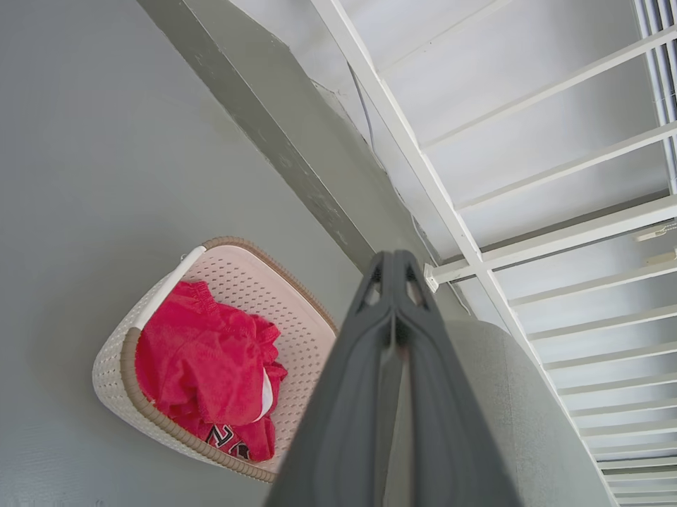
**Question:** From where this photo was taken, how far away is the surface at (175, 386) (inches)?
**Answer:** 15.9

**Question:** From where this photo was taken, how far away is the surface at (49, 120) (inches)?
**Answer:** 18.0

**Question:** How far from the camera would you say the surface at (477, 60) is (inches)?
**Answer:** 32.9

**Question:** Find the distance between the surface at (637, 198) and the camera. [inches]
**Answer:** 36.2

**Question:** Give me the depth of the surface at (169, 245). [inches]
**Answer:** 21.1

